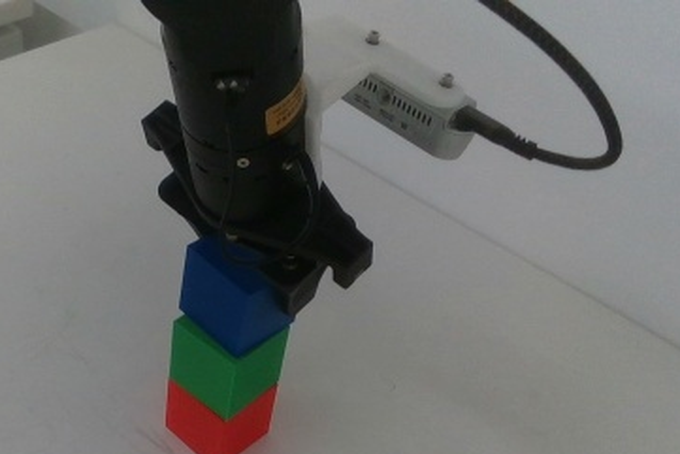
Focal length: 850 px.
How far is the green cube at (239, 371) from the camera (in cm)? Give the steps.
True size ≈ 6.6 cm
Edges: (171, 364), (278, 376)
Size in pixels = sqrt((278 - 171)^2 + (376 - 364)^2) = 108 px
Depth = focal length * true size / size in pixels = 850 * 6.6 / 108 = 51.9 cm
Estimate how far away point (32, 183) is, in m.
0.748
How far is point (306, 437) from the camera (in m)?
0.587
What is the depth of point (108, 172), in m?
0.768
